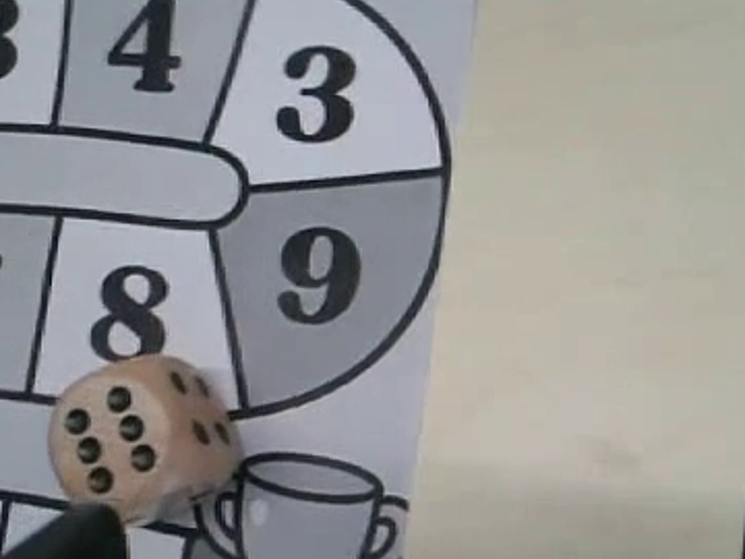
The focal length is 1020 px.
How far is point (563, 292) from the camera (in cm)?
21.6
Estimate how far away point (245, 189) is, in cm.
23.7
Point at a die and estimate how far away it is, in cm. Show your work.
Location: (143, 439)
Endpoints: (58, 481), (220, 400)
Apparent size = sqrt((220 - 58)^2 + (481 - 400)^2) = 181 px
Real size: about 3.7 cm
Distance from the camera = focal length * real size / apparent size = 1020 * 3.7 / 181 = 20.9 cm
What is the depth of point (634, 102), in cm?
21.8
